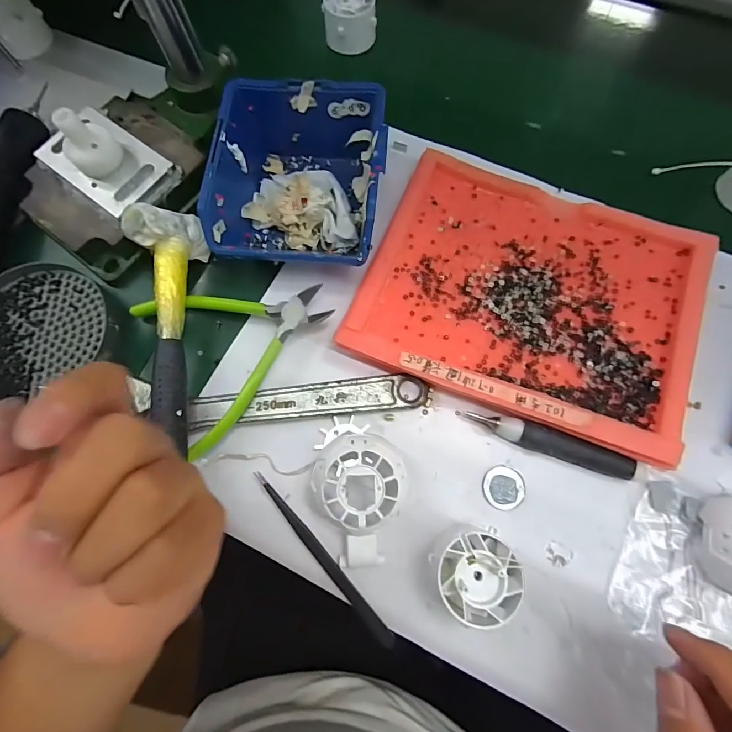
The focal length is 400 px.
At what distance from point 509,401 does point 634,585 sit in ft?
0.447

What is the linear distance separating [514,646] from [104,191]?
1.396ft

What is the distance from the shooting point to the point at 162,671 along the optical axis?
44.1 centimetres

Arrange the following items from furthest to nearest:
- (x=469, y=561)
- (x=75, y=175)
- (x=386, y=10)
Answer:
(x=386, y=10) > (x=75, y=175) > (x=469, y=561)

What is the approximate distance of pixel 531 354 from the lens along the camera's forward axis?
284mm

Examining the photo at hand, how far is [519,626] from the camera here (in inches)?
10.12

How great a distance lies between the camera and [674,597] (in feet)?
0.838

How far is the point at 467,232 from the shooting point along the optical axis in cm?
31.3

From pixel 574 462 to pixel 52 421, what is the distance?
281mm

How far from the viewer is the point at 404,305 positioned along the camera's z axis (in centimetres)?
29.5

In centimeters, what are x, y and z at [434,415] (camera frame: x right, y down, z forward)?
(4.9, 3.5, 28.9)

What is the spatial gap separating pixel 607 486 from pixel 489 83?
1101 mm

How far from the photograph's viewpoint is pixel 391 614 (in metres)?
0.255

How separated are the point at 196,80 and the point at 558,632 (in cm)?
47.8

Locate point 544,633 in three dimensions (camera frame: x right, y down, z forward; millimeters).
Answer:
(109, 163, 253)

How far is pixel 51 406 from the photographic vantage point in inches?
5.15

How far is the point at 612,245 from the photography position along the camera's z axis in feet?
0.999

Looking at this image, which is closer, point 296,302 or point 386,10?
point 296,302

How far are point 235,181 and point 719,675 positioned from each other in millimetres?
391

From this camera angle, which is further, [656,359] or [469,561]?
[656,359]

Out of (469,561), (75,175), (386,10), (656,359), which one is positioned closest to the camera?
(469,561)

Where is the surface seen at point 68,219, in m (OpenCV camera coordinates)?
(-0.230, -0.114, 0.301)

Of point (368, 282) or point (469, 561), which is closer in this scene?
point (469, 561)
